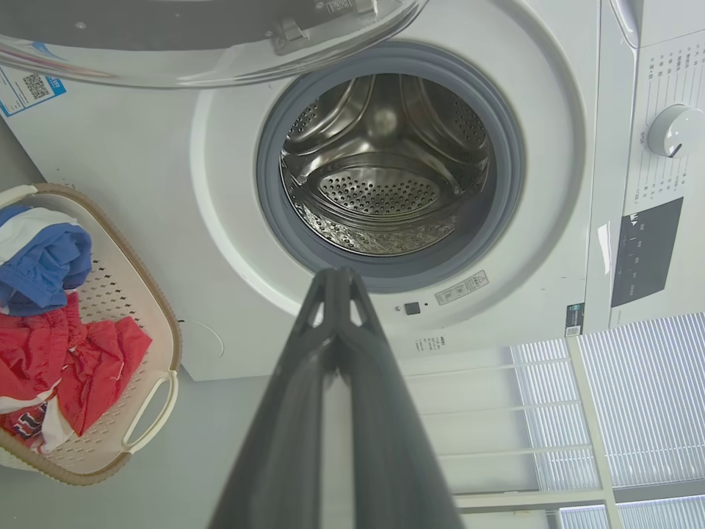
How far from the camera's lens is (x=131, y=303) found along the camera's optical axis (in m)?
0.517

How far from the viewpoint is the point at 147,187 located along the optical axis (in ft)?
1.590

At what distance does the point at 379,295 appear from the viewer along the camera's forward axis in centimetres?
57.3

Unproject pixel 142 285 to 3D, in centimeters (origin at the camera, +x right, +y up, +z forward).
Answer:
(-29.6, -3.0, 50.3)

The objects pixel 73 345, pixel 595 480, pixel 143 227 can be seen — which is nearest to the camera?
pixel 73 345

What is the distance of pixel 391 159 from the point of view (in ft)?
1.551

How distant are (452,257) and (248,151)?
0.318 metres

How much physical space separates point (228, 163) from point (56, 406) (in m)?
0.374

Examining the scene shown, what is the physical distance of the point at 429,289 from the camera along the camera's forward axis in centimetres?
56.4

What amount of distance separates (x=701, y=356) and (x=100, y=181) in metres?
2.026

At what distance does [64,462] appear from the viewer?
404mm

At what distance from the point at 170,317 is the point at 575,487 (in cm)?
178.5

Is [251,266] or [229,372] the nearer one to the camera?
[251,266]

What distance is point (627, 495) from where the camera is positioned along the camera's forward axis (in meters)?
1.450

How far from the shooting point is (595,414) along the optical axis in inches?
61.44

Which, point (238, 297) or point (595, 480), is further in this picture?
point (595, 480)

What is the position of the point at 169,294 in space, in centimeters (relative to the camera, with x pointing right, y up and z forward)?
(-30.4, -4.9, 59.4)

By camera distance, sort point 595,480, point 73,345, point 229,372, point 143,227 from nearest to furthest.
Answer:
point 73,345, point 143,227, point 229,372, point 595,480

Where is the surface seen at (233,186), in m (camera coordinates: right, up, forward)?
(-0.165, 0.108, 0.491)

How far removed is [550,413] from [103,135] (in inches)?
73.56

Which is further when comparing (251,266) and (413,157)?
(251,266)

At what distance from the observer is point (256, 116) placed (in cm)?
43.8

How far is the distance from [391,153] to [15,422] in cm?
55.7
